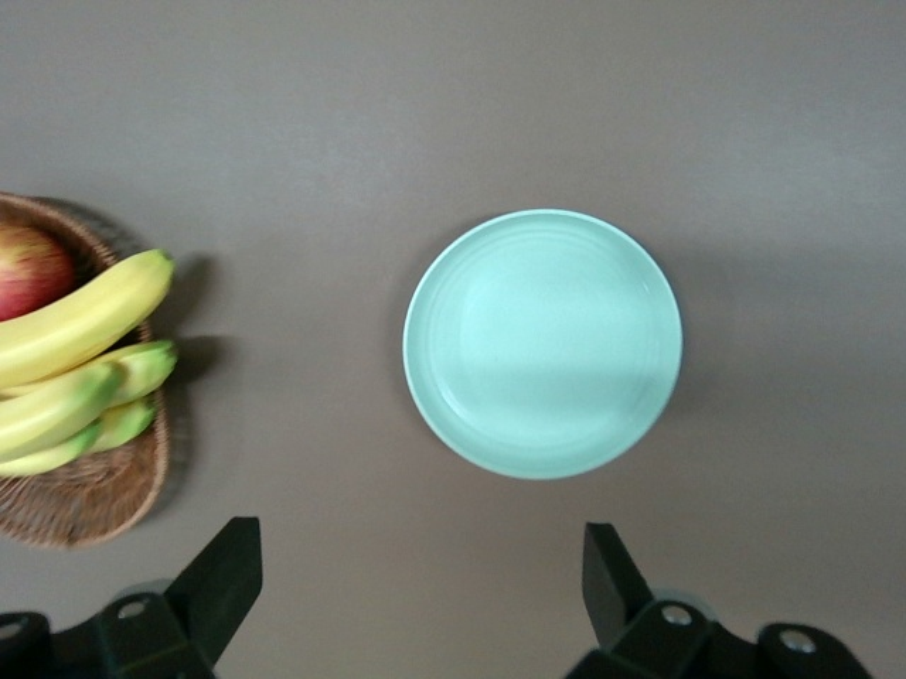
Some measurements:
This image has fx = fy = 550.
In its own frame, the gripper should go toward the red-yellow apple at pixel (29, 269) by 273 mm left and 95 mm up.
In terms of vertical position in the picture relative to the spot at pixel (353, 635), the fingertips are further up.
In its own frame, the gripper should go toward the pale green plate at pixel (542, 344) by 74 mm right and 41 mm up.
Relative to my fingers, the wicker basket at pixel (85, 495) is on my left.
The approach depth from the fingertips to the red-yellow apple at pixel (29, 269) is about 203 mm.
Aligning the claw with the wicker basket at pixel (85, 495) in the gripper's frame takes 302 mm left and 89 mm down.
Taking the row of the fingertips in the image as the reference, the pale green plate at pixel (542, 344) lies above it.
